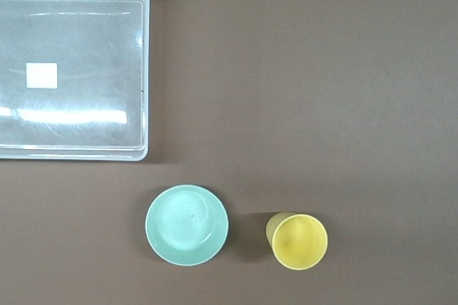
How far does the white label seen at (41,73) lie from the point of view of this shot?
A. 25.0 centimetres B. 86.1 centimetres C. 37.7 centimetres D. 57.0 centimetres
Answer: D.
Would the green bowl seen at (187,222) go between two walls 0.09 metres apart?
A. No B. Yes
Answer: A.
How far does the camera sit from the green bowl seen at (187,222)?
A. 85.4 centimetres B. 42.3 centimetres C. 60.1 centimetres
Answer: C.
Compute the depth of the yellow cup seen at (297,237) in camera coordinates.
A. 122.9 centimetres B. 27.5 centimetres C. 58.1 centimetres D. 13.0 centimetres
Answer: C.
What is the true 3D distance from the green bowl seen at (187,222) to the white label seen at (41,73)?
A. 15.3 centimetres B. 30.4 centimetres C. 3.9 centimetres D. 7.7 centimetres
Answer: B.
